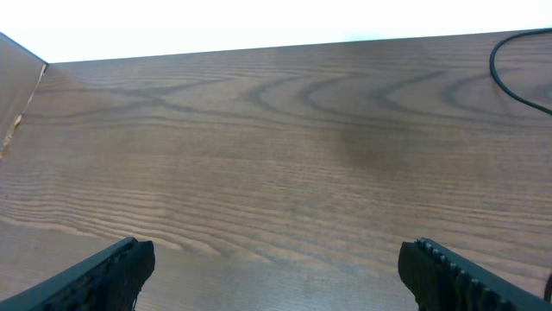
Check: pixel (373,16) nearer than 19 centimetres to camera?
Nope.
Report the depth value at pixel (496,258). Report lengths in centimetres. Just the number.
31.2
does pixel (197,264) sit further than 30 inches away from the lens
Nope.
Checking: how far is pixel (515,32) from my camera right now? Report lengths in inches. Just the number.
15.6
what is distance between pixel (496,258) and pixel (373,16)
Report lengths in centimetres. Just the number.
34.9
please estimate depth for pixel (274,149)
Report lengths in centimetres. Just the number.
42.5
